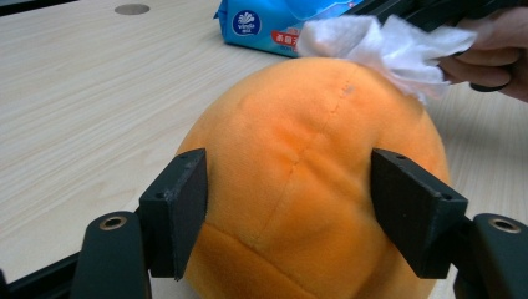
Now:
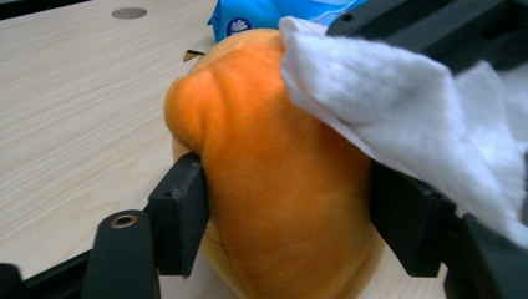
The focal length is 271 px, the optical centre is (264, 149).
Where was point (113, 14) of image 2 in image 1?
[116, 10]
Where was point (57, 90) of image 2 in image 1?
[65, 82]
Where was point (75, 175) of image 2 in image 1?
[88, 164]
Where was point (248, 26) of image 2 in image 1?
[255, 19]
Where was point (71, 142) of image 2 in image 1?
[82, 132]
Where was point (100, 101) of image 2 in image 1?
[109, 93]
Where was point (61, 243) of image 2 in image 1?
[79, 230]
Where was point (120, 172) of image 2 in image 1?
[134, 161]
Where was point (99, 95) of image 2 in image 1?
[107, 87]
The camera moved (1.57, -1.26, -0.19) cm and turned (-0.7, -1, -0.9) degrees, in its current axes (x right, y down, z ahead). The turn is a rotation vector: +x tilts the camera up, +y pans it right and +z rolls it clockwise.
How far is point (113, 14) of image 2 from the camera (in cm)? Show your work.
Same point in image 1: (116, 10)
Lens distortion: small
Corrected for the turn = (116, 10) rotated by (0.7, 1, 0.9) degrees = (123, 5)
Parallax in x = 123 - 113 = 10 px
Pixels from centre = 123 - 264 = -141 px
Depth = (focal length * move right - pixels from centre * move ahead) / parallax = (271 * 1.57 - (-141) * (-0.19)) / 10 = (425.47 - 26.79) / 10 = 398.68 / 10 = 39.9 cm
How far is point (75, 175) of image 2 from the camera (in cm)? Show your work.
Same point in image 1: (88, 164)
Lens distortion: small
Corrected for the turn = (88, 164) rotated by (0.7, 1, 0.9) degrees = (95, 158)
Parallax in x = 95 - 75 = 20 px
Pixels from centre = 95 - 264 = -169 px
Depth = (focal length * move right - pixels from centre * move ahead) / parallax = (271 * 1.57 - (-169) * (-0.19)) / 20 = (425.47 - 32.11) / 20 = 393.36 / 20 = 19.7 cm
